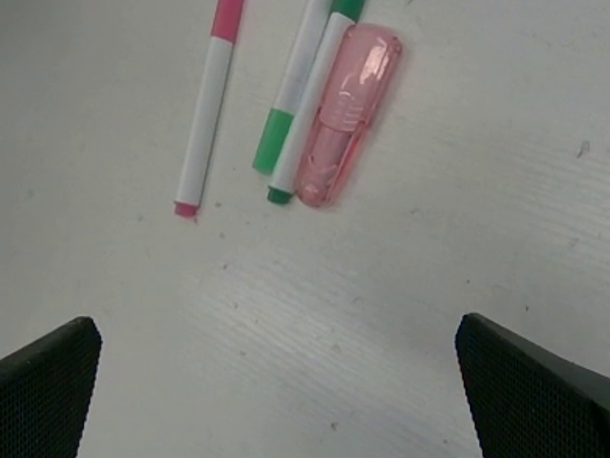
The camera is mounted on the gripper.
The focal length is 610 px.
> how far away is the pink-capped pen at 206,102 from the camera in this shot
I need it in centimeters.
~31 centimeters
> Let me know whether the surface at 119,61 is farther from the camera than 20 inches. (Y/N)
N
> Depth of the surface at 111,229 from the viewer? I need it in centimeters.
~34 centimeters
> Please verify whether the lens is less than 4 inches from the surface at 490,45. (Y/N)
N
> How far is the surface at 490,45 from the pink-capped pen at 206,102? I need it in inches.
~5 inches
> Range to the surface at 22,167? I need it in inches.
~15 inches
